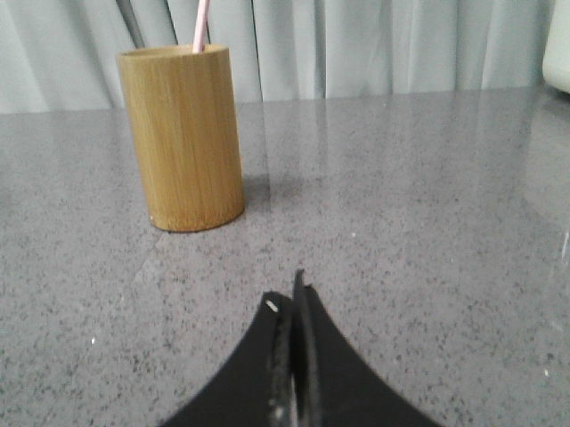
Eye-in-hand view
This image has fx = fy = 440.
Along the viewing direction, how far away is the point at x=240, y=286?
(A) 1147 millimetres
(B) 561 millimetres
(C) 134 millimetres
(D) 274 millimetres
D
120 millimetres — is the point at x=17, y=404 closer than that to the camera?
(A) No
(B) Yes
A
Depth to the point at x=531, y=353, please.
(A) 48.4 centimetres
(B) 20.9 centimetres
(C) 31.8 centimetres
B
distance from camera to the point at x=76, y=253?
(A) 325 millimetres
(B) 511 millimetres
A
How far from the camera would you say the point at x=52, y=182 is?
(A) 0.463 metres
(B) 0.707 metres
A
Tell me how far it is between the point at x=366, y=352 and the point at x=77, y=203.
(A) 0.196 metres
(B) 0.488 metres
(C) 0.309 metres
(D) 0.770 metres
C
